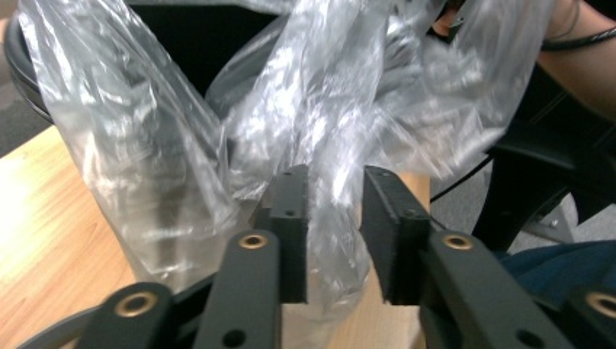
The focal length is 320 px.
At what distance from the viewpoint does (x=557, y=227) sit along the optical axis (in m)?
1.229

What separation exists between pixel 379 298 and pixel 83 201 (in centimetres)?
39.2

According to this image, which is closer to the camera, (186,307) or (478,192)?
(186,307)

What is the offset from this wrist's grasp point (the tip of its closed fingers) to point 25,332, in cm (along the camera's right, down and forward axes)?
(-27.7, 14.2, 18.4)

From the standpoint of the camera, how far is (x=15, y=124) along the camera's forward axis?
1378 mm

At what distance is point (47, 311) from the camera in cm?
31.1

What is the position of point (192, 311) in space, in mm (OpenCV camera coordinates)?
(-24, 29, 66)

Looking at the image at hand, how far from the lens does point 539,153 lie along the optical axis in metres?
0.416

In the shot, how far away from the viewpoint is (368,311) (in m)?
0.356

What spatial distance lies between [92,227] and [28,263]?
0.067m

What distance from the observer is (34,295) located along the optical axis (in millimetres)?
320

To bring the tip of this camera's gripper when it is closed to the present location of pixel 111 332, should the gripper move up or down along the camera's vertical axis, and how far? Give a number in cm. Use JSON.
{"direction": "down", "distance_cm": 1.8}

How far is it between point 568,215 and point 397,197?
5.280ft

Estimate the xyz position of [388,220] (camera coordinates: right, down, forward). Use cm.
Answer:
(2.1, 1.2, 8.0)

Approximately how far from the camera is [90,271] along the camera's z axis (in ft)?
1.131

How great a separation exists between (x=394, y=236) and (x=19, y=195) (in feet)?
1.650

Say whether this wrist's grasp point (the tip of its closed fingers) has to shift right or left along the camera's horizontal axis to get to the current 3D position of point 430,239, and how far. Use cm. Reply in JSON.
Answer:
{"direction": "right", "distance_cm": 1.8}

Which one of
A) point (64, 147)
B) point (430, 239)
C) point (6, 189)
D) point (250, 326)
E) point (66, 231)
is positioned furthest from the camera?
point (64, 147)

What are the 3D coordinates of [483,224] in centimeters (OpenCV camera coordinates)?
(29.8, 8.5, 53.3)

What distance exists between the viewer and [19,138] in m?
1.323

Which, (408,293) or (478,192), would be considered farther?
(478,192)

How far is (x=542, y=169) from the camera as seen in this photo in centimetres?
42.1

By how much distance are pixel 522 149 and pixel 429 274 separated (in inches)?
17.26

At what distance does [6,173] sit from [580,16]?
721 mm

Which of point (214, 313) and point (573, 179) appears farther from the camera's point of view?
point (573, 179)

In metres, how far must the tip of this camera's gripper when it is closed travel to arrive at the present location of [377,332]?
0.290

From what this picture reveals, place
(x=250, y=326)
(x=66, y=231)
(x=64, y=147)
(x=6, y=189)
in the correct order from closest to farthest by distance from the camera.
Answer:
(x=250, y=326), (x=66, y=231), (x=6, y=189), (x=64, y=147)
